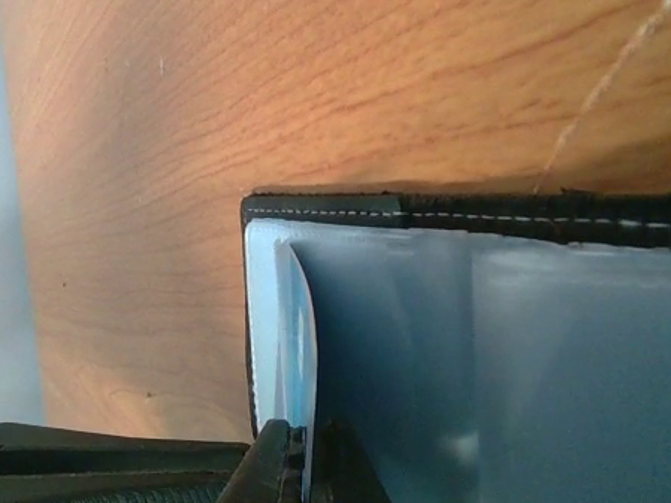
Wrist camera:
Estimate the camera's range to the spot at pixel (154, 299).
21 cm
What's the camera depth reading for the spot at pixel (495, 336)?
8 cm
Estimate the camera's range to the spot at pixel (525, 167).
8 cm
